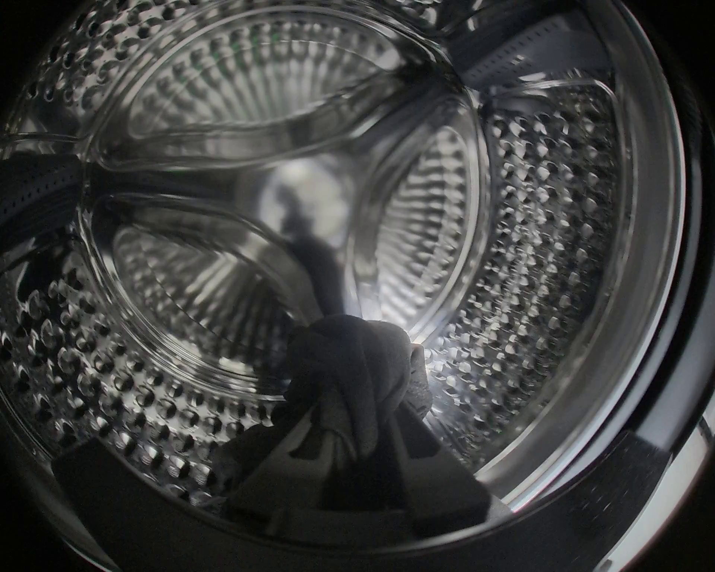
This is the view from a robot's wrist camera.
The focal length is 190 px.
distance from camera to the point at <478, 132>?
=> about 183 millimetres
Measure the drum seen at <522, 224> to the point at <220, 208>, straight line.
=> about 320 millimetres
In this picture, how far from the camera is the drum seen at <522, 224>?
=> about 188 millimetres
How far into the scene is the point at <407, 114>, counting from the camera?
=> about 156 millimetres
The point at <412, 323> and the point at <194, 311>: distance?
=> about 293 millimetres
